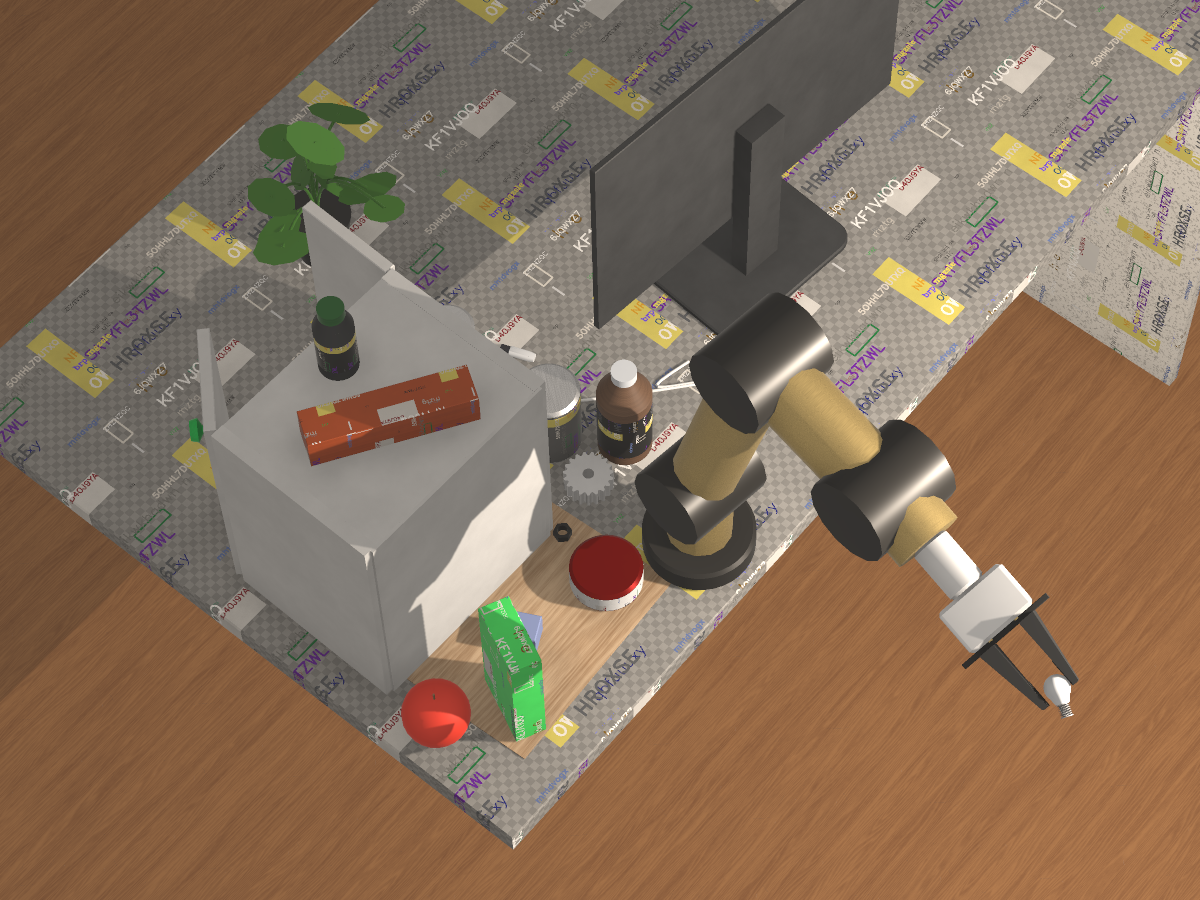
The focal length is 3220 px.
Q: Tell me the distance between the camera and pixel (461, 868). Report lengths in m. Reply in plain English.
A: The distance from the camera to pixel (461, 868) is 4.44 m.
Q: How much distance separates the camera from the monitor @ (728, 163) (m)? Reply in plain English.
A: The distance from the camera to the monitor @ (728, 163) comes out to 3.72 m.
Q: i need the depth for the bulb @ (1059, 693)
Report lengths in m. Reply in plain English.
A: The bulb @ (1059, 693) appears at a camera distance of 3.22 m.
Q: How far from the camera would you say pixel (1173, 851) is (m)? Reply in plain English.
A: The distance from the camera to pixel (1173, 851) comes out to 4.44 m.
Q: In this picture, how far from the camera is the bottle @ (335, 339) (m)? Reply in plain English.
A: In camera coordinates, the bottle @ (335, 339) has a depth of 3.40 m.
